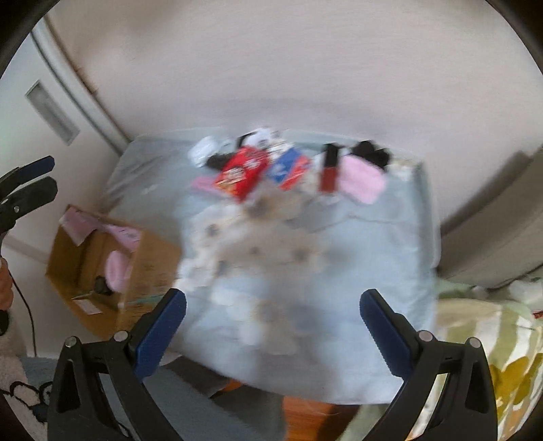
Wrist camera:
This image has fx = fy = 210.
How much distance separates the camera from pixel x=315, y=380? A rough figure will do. approximately 0.21 m
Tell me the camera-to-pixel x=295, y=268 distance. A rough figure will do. approximately 0.28 m
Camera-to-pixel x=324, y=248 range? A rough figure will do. approximately 0.28 m
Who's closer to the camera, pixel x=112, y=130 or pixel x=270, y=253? pixel x=270, y=253
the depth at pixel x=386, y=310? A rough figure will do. approximately 0.08 m
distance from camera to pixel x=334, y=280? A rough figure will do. approximately 0.26 m
